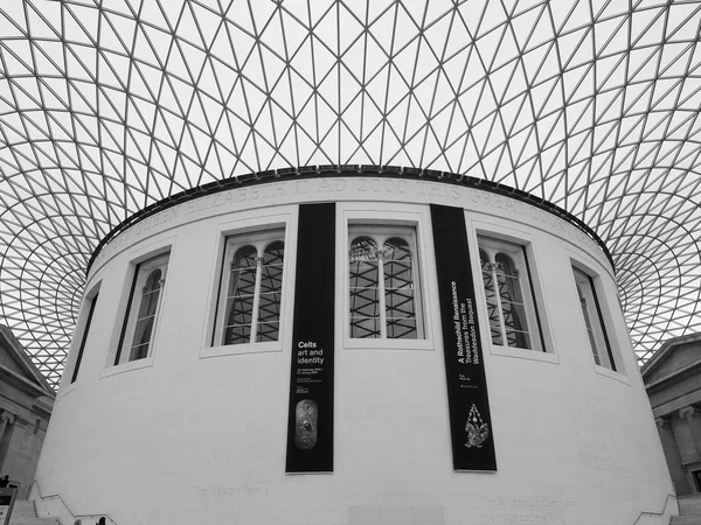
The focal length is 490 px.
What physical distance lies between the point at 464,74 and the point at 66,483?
25.9 meters

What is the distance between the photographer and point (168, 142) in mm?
28562

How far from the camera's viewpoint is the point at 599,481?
1728 centimetres

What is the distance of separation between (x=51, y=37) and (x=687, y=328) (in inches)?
2172

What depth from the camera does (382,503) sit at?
1523cm

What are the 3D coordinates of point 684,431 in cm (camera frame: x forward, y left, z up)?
(3859, -2648, -1340)

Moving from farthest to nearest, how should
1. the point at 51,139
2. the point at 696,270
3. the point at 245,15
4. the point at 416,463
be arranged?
1. the point at 696,270
2. the point at 51,139
3. the point at 245,15
4. the point at 416,463

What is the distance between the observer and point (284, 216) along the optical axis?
20891 mm

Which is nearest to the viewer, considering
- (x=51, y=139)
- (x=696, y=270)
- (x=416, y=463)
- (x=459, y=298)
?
(x=416, y=463)

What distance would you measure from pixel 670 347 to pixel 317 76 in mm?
35776

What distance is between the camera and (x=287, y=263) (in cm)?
1953

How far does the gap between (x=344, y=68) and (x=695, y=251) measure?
1345 inches

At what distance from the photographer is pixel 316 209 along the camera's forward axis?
67.7 feet

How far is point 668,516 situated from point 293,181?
66.3ft

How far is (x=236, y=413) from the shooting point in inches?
667

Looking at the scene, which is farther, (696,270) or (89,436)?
(696,270)

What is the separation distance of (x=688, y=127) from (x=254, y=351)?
29.6 m

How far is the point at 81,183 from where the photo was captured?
33094 mm

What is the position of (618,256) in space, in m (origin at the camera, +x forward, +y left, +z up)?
(40.44, -22.30, 0.53)

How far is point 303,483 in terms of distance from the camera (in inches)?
612

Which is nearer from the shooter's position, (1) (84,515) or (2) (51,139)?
(1) (84,515)

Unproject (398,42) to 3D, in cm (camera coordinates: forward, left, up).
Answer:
(2423, -242, 1098)

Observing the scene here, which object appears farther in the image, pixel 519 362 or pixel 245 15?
pixel 245 15
